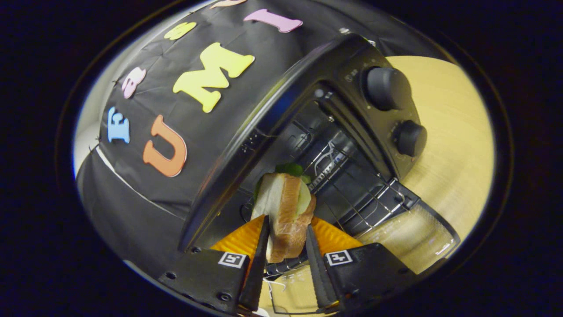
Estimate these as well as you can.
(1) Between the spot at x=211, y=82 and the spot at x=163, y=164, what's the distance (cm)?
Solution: 52.6 centimeters.
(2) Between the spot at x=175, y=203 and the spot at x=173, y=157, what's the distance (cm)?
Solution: 32.0 centimeters.
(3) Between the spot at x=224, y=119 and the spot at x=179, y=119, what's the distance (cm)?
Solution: 25.3 centimeters.
